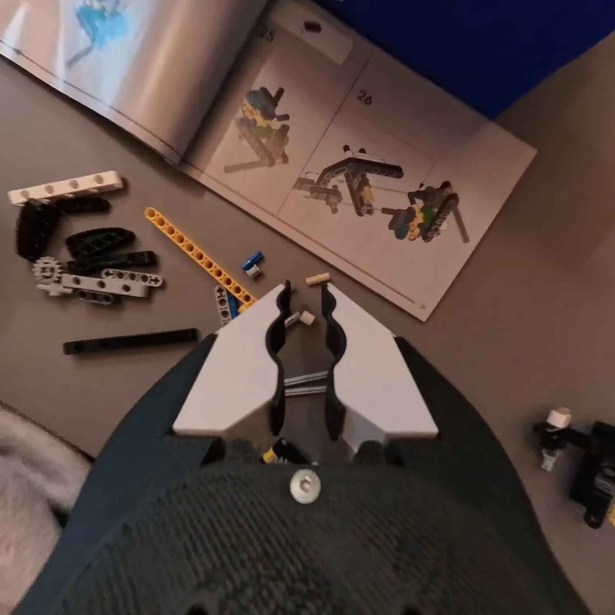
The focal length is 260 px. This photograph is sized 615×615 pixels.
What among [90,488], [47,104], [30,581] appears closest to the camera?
[90,488]

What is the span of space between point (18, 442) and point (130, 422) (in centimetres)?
20.5

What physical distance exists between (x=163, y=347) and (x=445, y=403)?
0.173 metres

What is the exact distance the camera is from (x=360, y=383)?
7.6 cm

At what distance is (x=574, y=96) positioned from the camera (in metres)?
0.162

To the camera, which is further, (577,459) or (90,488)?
(577,459)

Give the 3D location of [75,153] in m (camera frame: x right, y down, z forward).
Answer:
(-0.151, -0.101, 0.168)

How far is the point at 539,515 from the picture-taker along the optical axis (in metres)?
0.182

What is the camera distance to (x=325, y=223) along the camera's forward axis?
0.546 feet

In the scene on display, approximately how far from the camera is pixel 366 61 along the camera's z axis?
0.521ft

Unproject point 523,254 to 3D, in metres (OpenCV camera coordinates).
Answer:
(0.142, -0.035, 0.169)

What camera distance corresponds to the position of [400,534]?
4.4cm

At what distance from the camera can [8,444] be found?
0.587 feet

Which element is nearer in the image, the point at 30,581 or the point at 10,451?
the point at 30,581

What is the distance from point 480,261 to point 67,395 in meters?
0.295

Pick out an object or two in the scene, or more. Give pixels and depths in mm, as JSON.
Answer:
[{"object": "small white pin", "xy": [306, 317], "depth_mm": 168}, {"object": "black sub-assembly", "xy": [592, 466], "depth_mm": 163}, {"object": "grey table", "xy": [499, 349], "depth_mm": 174}, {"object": "long yellow beam", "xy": [199, 258], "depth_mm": 169}, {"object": "black beam", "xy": [129, 341], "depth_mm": 169}, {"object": "blue pin", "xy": [253, 263], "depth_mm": 168}]

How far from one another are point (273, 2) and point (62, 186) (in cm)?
17.2

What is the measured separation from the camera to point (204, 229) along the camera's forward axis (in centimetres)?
17.1
